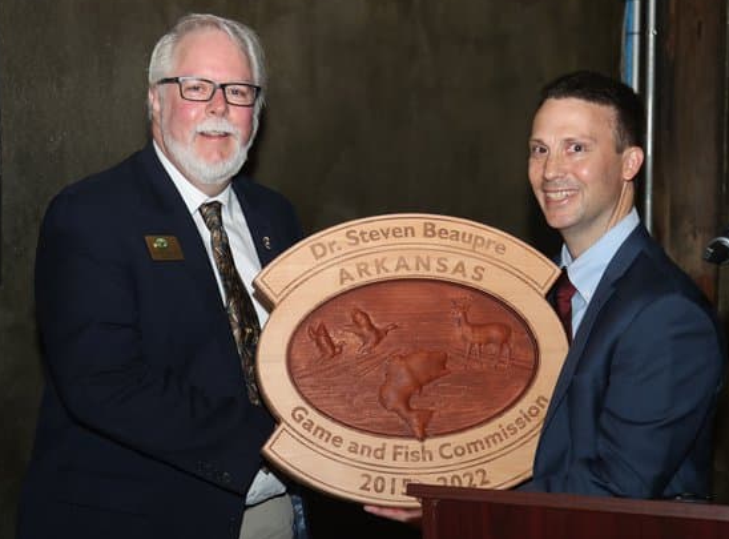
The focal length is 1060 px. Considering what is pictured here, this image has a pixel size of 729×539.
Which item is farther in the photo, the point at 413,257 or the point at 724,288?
the point at 724,288

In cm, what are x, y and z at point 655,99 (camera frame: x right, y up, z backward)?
(91, 53, -333)

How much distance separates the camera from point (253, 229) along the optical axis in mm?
2197

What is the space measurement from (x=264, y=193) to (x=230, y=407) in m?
0.61

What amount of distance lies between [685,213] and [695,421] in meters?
1.85

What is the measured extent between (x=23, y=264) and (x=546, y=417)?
167 centimetres

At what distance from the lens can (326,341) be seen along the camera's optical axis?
1803 millimetres

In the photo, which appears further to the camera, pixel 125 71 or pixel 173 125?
pixel 125 71

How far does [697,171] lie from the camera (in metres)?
3.28

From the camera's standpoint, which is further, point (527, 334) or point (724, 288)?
point (724, 288)

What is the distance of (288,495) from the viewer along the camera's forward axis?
7.31 feet

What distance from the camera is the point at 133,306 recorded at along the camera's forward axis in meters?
1.87

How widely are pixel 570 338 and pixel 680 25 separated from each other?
5.84 feet

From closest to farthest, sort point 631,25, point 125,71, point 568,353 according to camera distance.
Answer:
point 568,353, point 125,71, point 631,25

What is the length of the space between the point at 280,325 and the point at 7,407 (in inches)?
54.4

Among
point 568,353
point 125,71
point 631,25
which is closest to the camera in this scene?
point 568,353

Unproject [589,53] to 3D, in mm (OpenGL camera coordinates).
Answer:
(721, 689, -3395)

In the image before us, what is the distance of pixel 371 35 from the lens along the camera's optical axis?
10.2ft

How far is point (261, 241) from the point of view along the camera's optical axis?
7.17ft

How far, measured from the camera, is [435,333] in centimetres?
182

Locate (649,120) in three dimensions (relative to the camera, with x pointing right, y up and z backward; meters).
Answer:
(0.90, 0.47, -3.33)

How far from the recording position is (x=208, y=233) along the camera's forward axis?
2.06 m

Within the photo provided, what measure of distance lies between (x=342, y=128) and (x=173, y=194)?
3.89 feet
